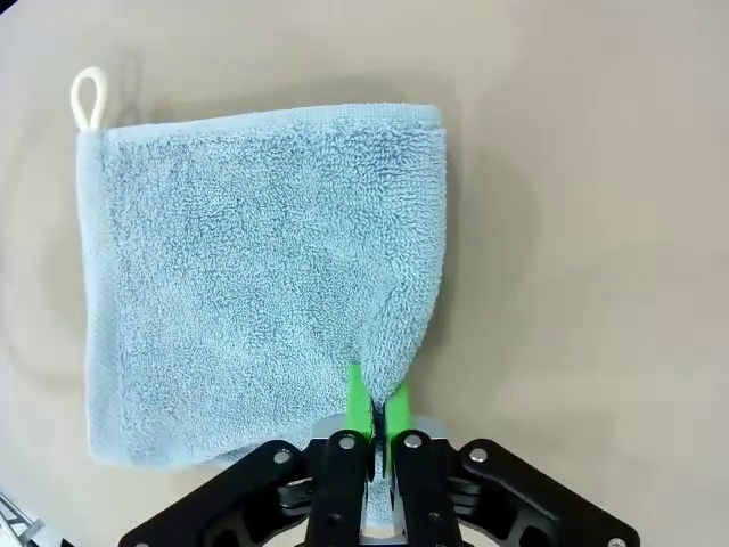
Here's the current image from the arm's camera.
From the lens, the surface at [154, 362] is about 16 cm away.
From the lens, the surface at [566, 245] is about 14 cm away.
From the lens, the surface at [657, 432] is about 15 cm away.
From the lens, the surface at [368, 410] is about 12 cm away.
